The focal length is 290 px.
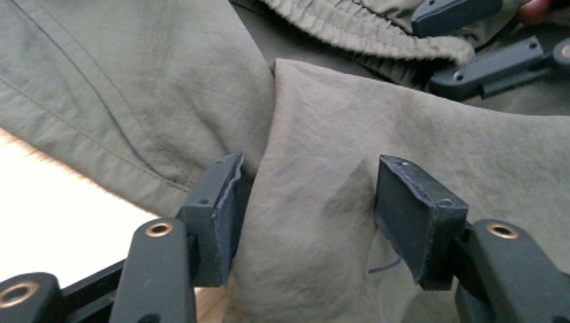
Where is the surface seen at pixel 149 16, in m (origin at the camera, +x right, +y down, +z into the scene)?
(-0.071, -0.076, 0.153)

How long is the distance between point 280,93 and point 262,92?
1.2cm

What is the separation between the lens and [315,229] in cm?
9.6

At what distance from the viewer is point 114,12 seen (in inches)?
6.02

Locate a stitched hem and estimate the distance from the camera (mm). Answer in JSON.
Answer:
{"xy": [101, 135], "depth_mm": 116}

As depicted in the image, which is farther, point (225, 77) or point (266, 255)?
point (225, 77)

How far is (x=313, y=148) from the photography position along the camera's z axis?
10.9 centimetres

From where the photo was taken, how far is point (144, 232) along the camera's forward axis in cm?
6.5

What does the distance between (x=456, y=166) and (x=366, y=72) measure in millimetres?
75

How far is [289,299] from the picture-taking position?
0.291 ft

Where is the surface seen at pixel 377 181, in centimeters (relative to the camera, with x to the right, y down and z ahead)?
(3.5, 0.7, 11.1)

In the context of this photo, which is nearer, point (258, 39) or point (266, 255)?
point (266, 255)

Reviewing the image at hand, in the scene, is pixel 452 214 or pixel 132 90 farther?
pixel 132 90

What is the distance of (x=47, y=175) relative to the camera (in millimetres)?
106

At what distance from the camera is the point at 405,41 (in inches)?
6.40

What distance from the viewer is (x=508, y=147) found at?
12.7 centimetres

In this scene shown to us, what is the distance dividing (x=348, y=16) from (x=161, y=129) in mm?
127

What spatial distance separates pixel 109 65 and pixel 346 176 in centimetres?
12.0
